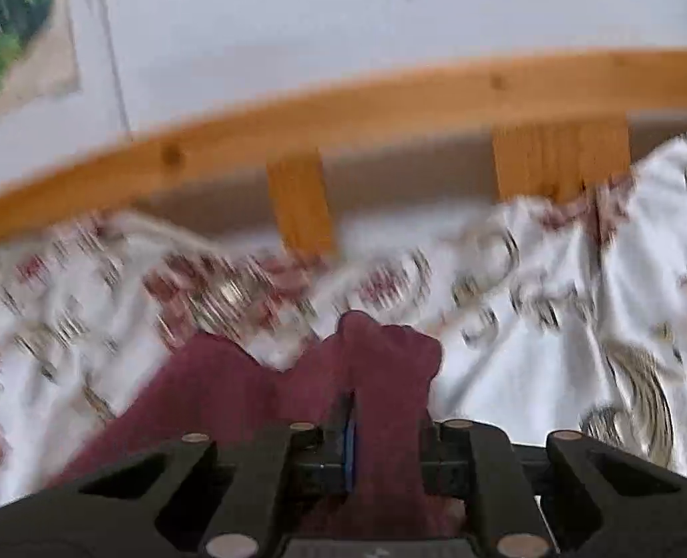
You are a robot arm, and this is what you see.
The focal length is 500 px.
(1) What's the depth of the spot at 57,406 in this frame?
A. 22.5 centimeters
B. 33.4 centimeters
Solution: B
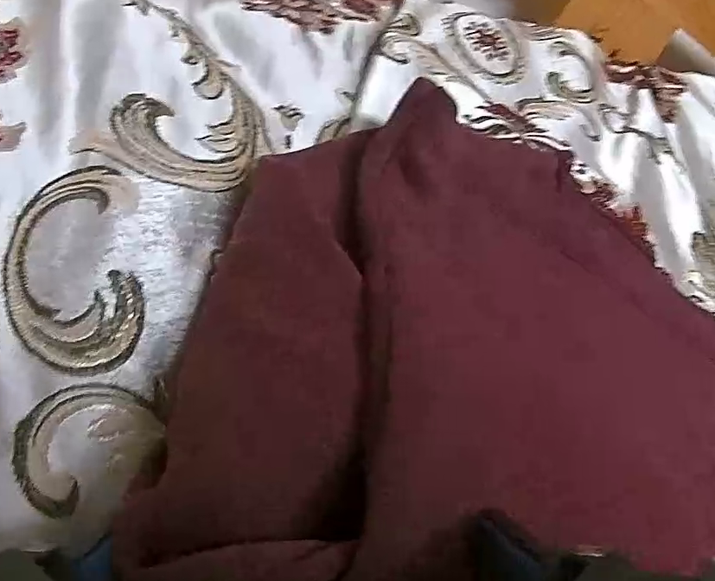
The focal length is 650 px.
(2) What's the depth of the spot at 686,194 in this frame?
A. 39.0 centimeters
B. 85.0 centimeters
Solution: A
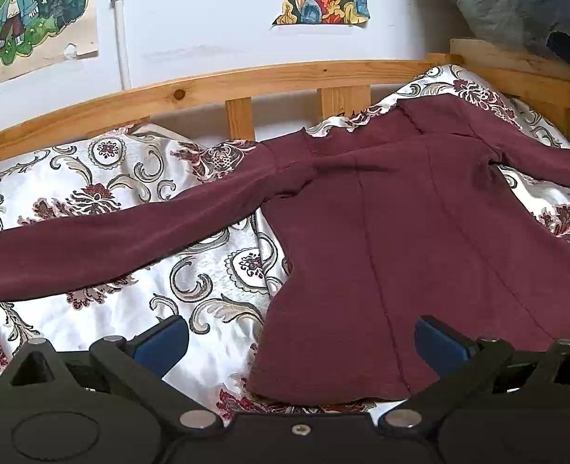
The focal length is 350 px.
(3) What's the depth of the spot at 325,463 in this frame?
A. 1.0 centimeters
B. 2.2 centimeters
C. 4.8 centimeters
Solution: C
